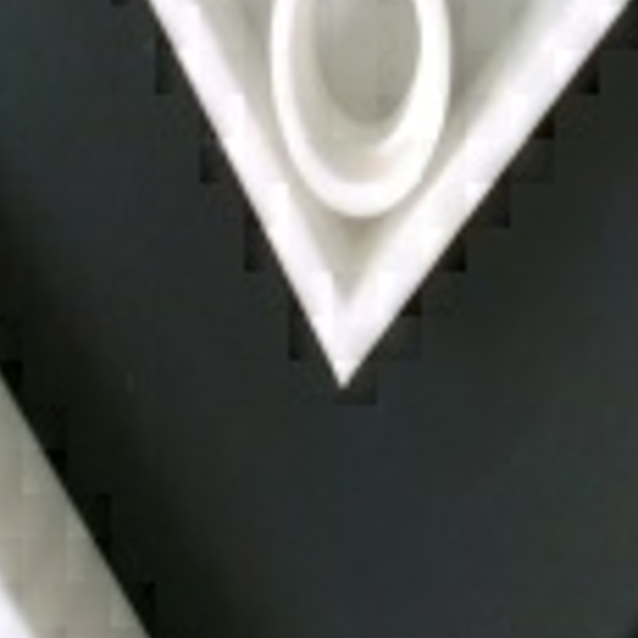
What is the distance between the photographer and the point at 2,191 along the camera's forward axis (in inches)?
7.69

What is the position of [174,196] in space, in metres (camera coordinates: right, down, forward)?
(-0.030, -0.015, 0.193)

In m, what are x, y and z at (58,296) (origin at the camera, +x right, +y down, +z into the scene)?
(-0.056, -0.003, 0.199)

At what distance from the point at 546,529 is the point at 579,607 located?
1.4 cm

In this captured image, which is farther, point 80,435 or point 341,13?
point 80,435

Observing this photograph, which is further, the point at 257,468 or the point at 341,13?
the point at 257,468

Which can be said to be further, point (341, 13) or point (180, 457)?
point (180, 457)

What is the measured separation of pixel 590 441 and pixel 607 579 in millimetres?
20

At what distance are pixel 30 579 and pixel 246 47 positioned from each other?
0.246 ft

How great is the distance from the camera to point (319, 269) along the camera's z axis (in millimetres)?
162

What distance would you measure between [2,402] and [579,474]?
0.13 meters

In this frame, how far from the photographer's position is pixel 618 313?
0.619 feet

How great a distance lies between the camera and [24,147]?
19.3cm

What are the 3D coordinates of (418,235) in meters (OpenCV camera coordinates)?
(0.018, -0.009, 0.161)

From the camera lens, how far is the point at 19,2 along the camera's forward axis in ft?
0.62

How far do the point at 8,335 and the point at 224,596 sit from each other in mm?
57

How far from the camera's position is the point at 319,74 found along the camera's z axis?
0.18m

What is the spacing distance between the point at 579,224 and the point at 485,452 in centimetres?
3.6

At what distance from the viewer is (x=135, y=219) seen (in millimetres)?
194

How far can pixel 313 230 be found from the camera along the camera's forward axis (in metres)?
0.16

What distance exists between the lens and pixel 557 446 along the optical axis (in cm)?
19.5
